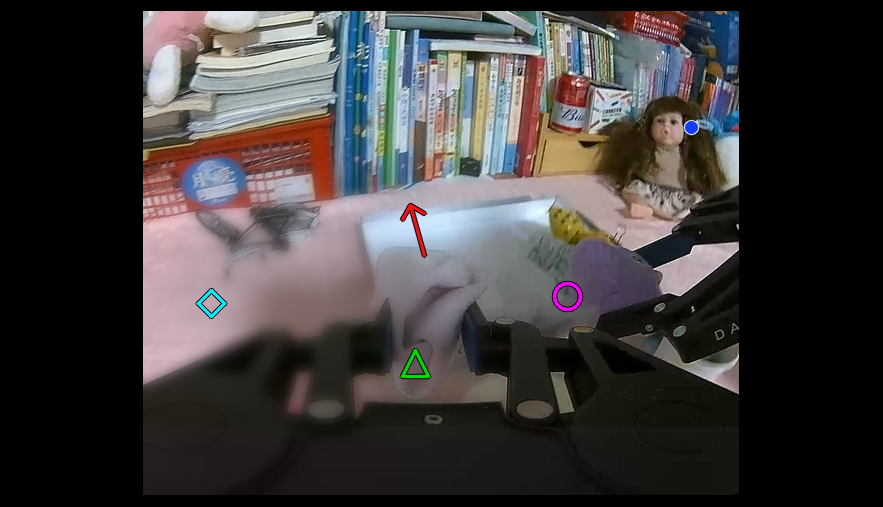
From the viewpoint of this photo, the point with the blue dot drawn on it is 51.4 centimetres away.
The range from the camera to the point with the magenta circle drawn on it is 34.8 centimetres.
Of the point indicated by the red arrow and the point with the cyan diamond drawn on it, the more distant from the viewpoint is the point indicated by the red arrow.
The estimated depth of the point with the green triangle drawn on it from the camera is 13.2 centimetres.
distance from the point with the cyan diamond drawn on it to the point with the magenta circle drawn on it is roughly 38.3 centimetres
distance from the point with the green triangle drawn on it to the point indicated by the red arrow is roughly 42.6 centimetres
